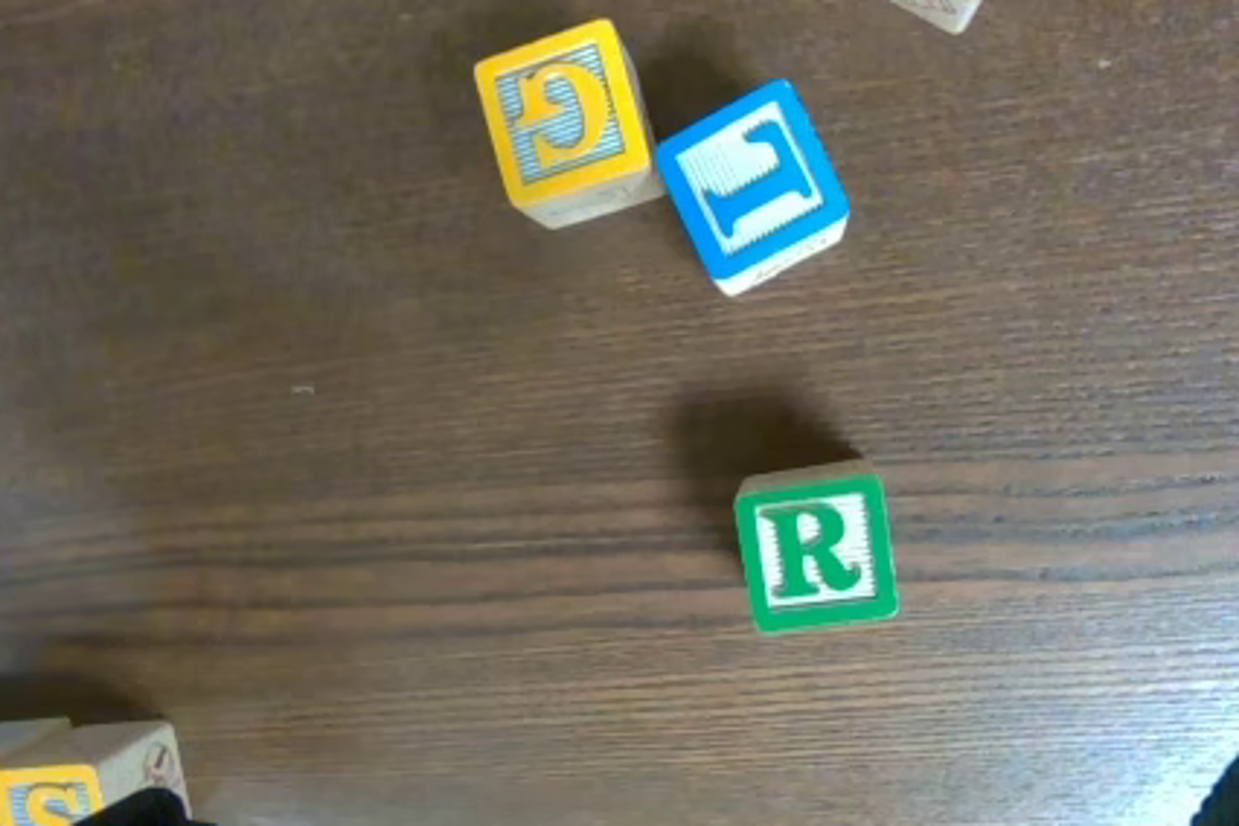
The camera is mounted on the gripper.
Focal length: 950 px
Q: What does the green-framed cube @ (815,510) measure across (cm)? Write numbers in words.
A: three centimetres
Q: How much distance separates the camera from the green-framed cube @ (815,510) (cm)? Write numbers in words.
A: nineteen centimetres
